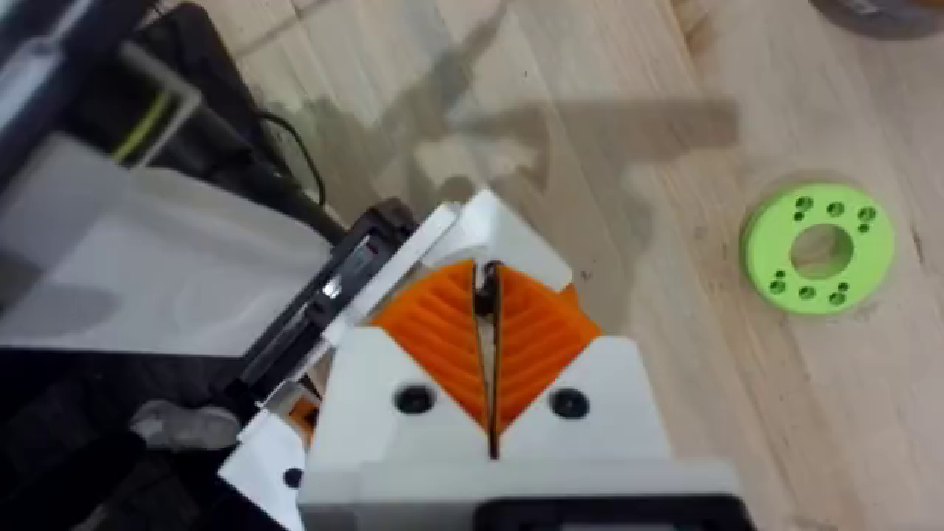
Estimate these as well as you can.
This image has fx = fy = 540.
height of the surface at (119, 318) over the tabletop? approximately 25.2 centimeters
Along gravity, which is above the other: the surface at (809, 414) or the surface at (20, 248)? the surface at (20, 248)
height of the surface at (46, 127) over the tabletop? approximately 29.3 centimeters
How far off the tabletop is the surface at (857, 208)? approximately 2.1 centimeters
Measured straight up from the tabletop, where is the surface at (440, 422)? approximately 30.6 centimeters
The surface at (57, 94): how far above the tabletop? approximately 29.3 centimeters
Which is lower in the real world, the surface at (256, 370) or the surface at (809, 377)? the surface at (809, 377)
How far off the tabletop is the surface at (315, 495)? approximately 32.2 centimeters
